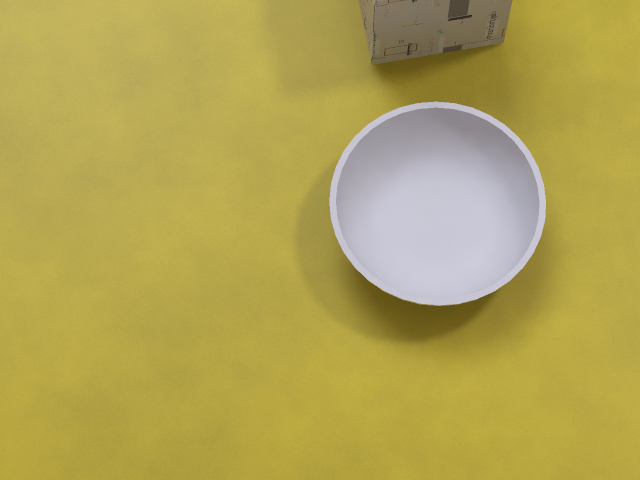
<question>The surface at <170, 245> is how far from the camera?
[A] 894 millimeters
[B] 420 millimeters</question>
<answer>[A]</answer>
<question>How much distance separates the camera from the bowl near <437, 203>?
[A] 445 millimeters
[B] 896 millimeters
[C] 110 millimeters
[D] 221 millimeters</question>
<answer>[B]</answer>
<question>Q: distance between the surface at <331, 275> and the bowl near <437, 203>?
[A] 43 millimeters
[B] 61 millimeters</question>
<answer>[B]</answer>
<question>Tell me the distance from the viewpoint to the surface at <190, 76>.
[A] 320 millimeters
[B] 189 millimeters
[C] 922 millimeters
[D] 543 millimeters</question>
<answer>[C]</answer>
